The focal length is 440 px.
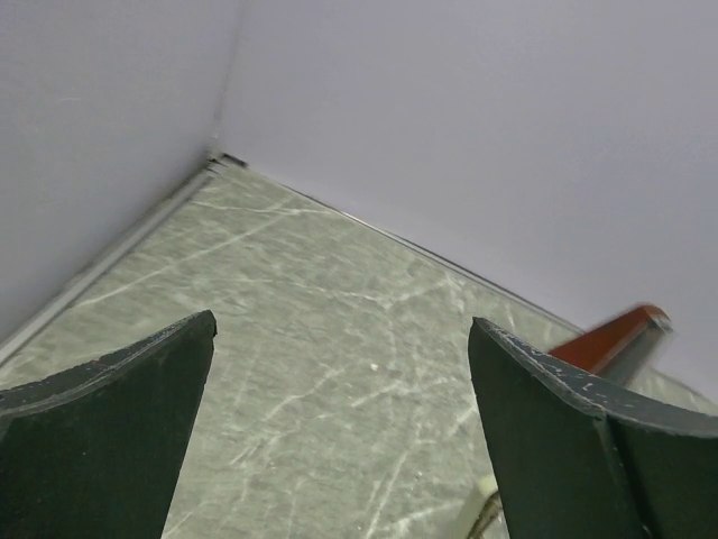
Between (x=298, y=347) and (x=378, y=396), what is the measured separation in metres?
0.11

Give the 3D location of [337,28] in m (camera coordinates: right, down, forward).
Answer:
(-0.029, -0.343, 0.614)

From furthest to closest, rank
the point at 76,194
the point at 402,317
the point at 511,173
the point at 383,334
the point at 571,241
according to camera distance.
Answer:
the point at 571,241 > the point at 511,173 > the point at 402,317 > the point at 383,334 > the point at 76,194

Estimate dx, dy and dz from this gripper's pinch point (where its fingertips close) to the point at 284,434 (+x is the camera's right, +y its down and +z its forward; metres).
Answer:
(-0.068, 0.146, 0.295)

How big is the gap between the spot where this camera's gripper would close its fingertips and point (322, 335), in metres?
0.41

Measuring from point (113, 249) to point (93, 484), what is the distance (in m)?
0.52

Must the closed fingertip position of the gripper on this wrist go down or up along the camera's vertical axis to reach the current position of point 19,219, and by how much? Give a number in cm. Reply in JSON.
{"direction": "up", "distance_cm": 6.3}

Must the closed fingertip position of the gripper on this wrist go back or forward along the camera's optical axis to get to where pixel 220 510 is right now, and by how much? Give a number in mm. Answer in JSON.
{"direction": "forward", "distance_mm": 223}

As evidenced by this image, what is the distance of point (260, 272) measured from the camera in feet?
1.93

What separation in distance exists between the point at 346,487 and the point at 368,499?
0.03 metres

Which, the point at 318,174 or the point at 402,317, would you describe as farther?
the point at 318,174

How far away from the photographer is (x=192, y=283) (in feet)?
1.74

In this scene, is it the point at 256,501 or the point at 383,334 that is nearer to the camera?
the point at 256,501

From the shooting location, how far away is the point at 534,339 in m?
0.74

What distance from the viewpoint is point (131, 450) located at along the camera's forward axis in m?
0.10

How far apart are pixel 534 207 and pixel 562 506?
700 millimetres

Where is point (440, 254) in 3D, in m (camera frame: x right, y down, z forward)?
(0.151, -0.033, 0.802)

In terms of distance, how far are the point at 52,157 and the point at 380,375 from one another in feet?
1.34

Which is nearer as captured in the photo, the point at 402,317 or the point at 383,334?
the point at 383,334

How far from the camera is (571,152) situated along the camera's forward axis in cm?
65.4

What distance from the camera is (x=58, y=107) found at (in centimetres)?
36.0

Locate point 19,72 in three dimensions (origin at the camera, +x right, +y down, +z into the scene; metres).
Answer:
(-0.241, -0.142, 0.310)

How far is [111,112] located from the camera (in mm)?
434

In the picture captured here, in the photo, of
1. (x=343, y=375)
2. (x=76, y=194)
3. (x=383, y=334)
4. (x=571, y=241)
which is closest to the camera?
(x=76, y=194)

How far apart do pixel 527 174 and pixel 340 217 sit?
0.31 m

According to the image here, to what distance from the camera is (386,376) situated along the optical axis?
550mm

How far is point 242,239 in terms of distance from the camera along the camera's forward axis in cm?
61.9
